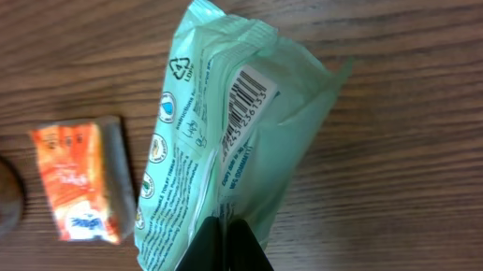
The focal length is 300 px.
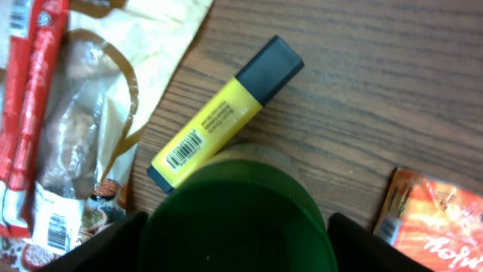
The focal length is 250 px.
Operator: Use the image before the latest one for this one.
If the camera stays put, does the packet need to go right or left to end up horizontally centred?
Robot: Right.
